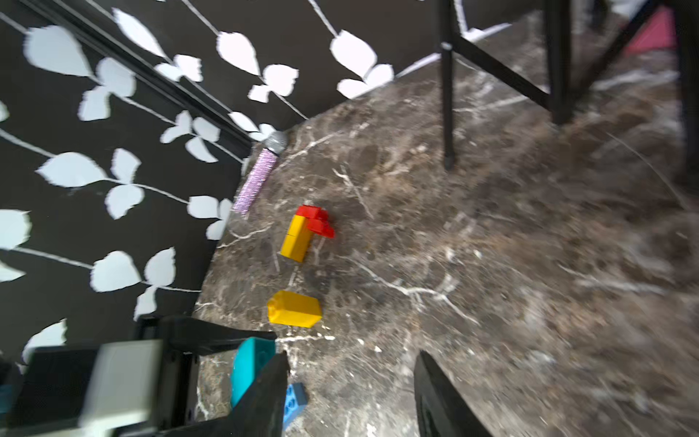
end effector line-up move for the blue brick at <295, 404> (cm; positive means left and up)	7, -28
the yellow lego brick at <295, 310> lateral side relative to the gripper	left
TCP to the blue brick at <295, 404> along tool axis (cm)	14
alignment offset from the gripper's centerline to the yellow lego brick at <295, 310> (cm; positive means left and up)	8, -18
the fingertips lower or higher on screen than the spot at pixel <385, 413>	higher
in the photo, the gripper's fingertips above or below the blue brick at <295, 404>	above
